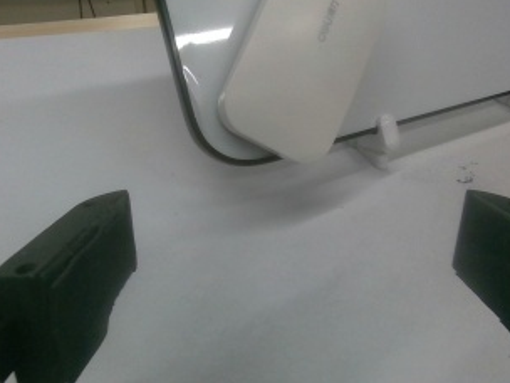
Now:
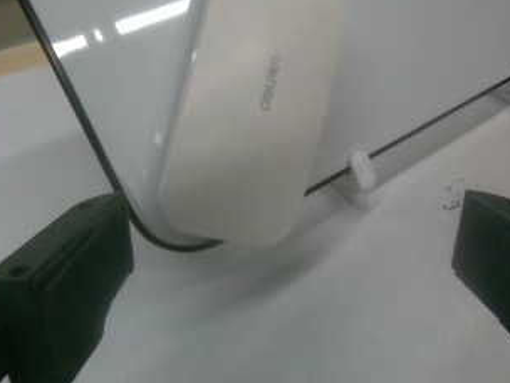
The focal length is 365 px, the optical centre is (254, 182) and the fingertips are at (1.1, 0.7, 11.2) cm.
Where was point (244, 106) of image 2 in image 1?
[304, 35]
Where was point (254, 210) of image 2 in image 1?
[296, 126]
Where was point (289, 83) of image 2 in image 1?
[343, 23]
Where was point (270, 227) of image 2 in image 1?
[308, 143]
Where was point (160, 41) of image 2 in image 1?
out of view
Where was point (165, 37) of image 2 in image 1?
out of view
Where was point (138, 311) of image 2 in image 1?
[176, 215]
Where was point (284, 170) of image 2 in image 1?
[327, 97]
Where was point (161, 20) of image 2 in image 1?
out of view
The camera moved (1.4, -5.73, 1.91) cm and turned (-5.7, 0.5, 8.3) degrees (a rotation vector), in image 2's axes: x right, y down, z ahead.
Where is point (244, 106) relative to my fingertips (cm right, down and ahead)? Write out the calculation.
In image 1: (304, 35)
Lens distortion: small
Without the rotation = (304, 35) rotated by (5.7, -0.5, -8.3) degrees = (278, -15)
Parallax in y = -15 - 106 = -121 px
Pixels from centre = -15 - 182 = -197 px
Depth = (focal length × move down - pixels from centre × move ahead) / parallax = (365 × (-5.73) - (-197) × 1.91) / (-121) = (-2091.45 - (-376.27)) / (-121) = -1715.18 / (-121) = 14.2 cm
Right of the camera = (x - centre x) × depth / focal length = (244 - 254) × 14.2 / 365 = -0.4 cm
Down from the camera = (y - centre y) × depth / focal length = (106 - 182) × 14.2 / 365 = -3.0 cm
Offset = (right, down, depth) - fingertips = (-0.4, -3.0, 14.2) - (1.1, 0.7, 11.2) = (-1.5, -3.7, 3.0) cm
Between the fingers? no
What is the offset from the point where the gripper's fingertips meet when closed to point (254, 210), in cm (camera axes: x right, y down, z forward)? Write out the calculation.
In image 1: (296, 126)
Lens distortion: small
Without the rotation = (296, 126) rotated by (5.7, -0.5, -8.3) degrees = (282, 83)
Parallax in y = 83 - 210 = -127 px
Pixels from centre = 83 - 182 = -99 px
Depth = (focal length × move down - pixels from centre × move ahead) / parallax = (365 × (-5.73) - (-99) × 1.91) / (-127) = (-2091.45 - (-189.09)) / (-127) = -1902.36 / (-127) = 15.0 cm
Right of the camera = (x - centre x) × depth / focal length = (254 - 254) × 15.0 / 365 = 0.0 cm
Down from the camera = (y - centre y) × depth / focal length = (210 - 182) × 15.0 / 365 = 1.2 cm
Offset = (right, down, depth) - fingertips = (0.0, 1.2, 15.0) - (1.1, 0.7, 11.2) = (-1.1, 0.5, 3.8) cm
Between the fingers? no
